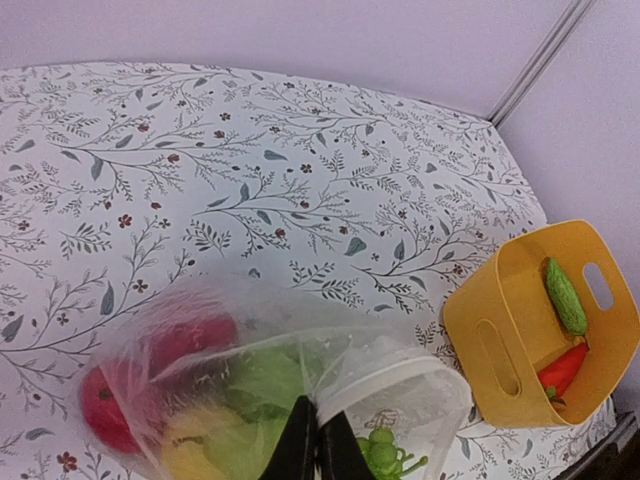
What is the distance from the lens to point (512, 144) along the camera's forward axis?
717 millimetres

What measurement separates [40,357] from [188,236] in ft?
0.654

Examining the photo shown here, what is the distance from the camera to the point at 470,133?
64.3cm

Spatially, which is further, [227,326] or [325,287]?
[325,287]

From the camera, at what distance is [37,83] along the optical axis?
390mm

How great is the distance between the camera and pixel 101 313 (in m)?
0.272

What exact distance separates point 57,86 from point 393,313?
1.951 ft

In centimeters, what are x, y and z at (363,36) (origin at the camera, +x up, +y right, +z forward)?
(35.2, 8.2, 53.1)

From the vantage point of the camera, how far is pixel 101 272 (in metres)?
0.292

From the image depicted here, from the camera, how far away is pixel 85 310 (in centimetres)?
26.8

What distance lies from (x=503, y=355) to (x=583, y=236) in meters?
0.294

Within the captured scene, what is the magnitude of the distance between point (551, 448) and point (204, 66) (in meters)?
0.786

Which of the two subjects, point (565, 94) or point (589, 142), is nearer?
point (589, 142)

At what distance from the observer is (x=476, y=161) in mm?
589

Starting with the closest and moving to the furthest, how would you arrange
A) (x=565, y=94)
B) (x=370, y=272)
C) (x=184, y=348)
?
(x=184, y=348), (x=370, y=272), (x=565, y=94)

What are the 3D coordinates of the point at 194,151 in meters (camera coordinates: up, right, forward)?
(0.107, -0.155, 0.405)

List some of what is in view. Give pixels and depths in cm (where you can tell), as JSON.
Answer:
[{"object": "orange-red carrot", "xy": [560, 367], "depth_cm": 34.5}, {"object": "red ball", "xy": [108, 401], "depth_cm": 21.4}, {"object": "yellow ball", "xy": [189, 451]}, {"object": "whitish zipper", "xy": [400, 378]}, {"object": "yellow tub", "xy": [500, 340], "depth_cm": 27.6}, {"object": "green cucumber", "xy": [565, 295], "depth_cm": 42.5}]

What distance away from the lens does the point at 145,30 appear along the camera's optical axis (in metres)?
0.438
